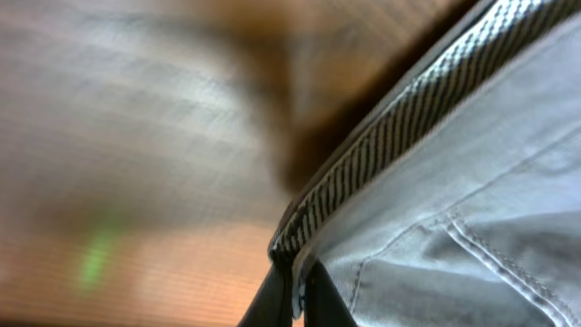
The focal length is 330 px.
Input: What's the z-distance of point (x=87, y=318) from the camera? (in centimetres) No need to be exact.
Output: 18 cm
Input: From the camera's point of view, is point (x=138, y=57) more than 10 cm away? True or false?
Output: False
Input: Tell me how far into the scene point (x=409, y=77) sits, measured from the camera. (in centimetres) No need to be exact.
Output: 8 cm
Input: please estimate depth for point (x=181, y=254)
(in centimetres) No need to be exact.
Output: 14 cm
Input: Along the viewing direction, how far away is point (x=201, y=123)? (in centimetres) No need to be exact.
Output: 9 cm
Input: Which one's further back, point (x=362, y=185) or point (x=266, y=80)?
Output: Point (x=362, y=185)
